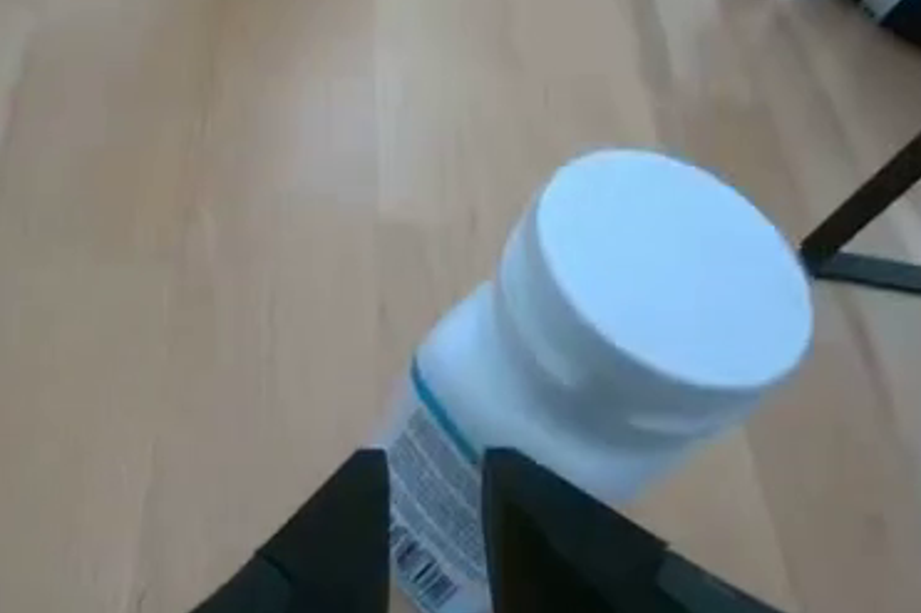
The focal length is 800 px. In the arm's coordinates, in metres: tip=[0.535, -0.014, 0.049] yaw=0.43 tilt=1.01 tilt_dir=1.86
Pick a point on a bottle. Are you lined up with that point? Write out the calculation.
Bottle: pixel (626, 380)
Where the gripper would land if lowered straight down: (450, 480)
Gap right in the picture ≈ 0.015 m
Gap up in the picture ≈ 0.003 m
Picture right, in the arm's axes = (cos(yaw), sin(yaw)) = (cos(0.43), sin(0.43)) = (0.909, 0.417)
Picture up, in the arm's axes = (-sin(yaw), cos(yaw)) = (-0.417, 0.909)
Move = gap right × picture right + gap up × picture up = 0.015 × (0.909, 0.417) + 0.003 × (-0.417, 0.909) = (0.012, 0.009) m
Goal = tip + move = (0.535, -0.014) + (0.012, 0.009) = (0.547, -0.005) m
Distance to move = √(0.012² + 0.009²) = 0.015 m
Lined up (within 0.02 m)? 0.015 < 0.02, so yes
